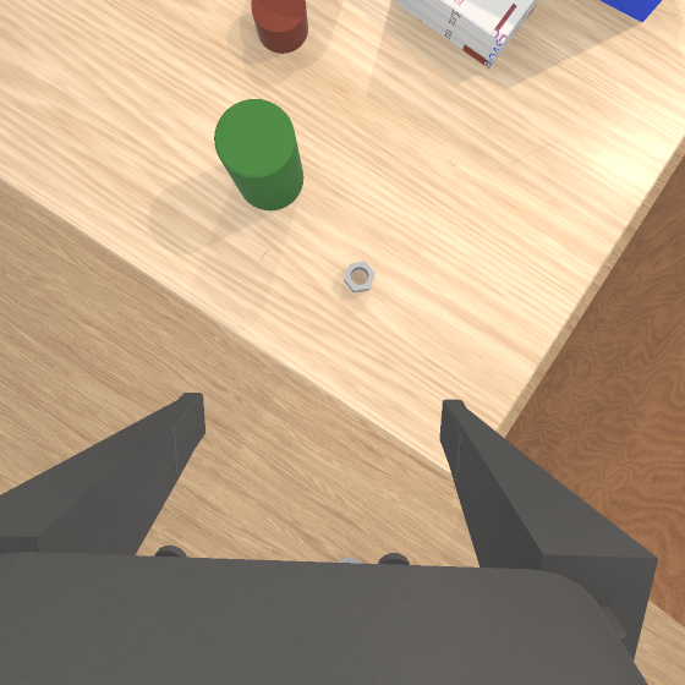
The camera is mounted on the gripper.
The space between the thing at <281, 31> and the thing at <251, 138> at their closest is 6.9 cm.
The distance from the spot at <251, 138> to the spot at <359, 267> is 10.6 cm.
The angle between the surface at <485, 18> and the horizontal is 1°.
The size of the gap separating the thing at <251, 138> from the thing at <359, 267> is 6.2 cm.
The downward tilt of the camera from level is 88°.
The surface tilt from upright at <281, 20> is 90°.
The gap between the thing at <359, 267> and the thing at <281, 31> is 16.4 cm.
